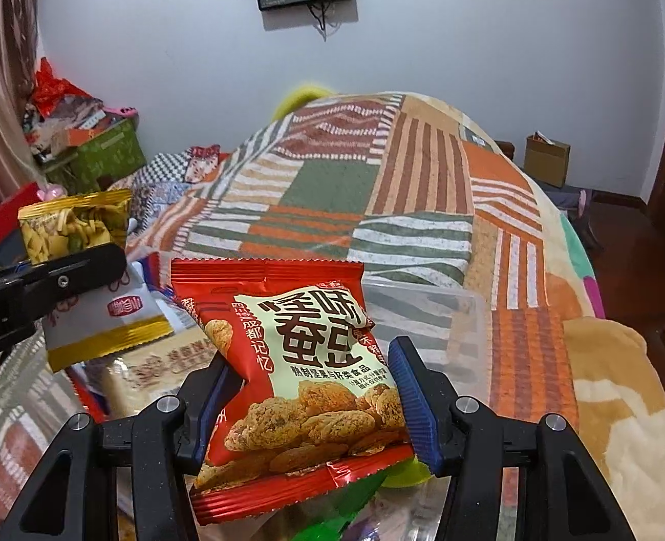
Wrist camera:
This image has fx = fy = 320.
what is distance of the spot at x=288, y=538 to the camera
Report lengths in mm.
78 mm
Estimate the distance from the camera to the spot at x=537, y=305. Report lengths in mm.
270 mm
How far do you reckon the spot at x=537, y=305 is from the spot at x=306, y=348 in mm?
276 mm
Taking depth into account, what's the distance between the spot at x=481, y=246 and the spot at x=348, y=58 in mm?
1256 mm
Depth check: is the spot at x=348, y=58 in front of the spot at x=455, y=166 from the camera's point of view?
no
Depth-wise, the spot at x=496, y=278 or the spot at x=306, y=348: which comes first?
the spot at x=306, y=348
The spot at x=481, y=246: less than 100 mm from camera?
no
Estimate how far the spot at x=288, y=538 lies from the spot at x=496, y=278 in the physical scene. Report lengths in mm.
281 mm
